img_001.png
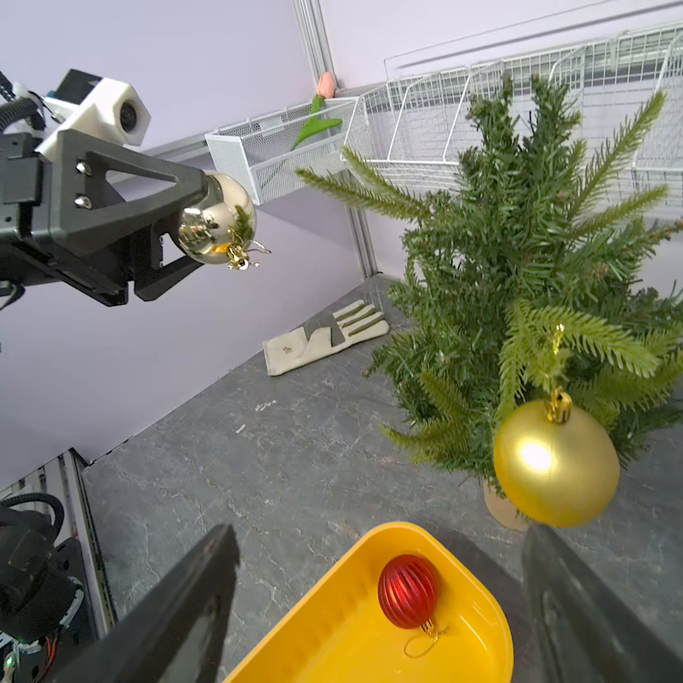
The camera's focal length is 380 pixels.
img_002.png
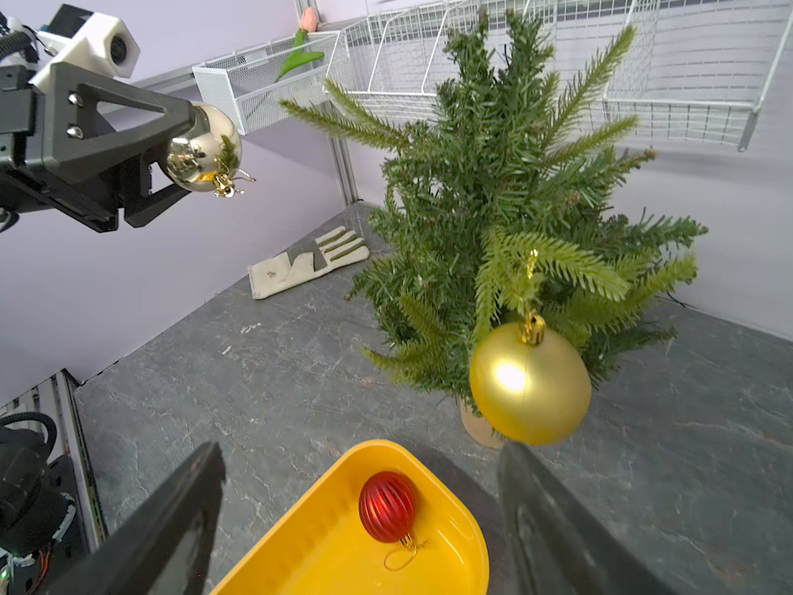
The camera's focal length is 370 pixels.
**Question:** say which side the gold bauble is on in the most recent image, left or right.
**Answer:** Right.

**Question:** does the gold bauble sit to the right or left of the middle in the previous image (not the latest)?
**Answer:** Right.

